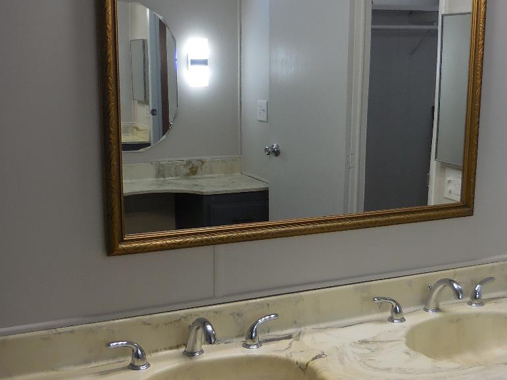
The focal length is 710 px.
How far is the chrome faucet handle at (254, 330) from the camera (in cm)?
179.2
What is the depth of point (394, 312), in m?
1.95
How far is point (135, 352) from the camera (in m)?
1.60
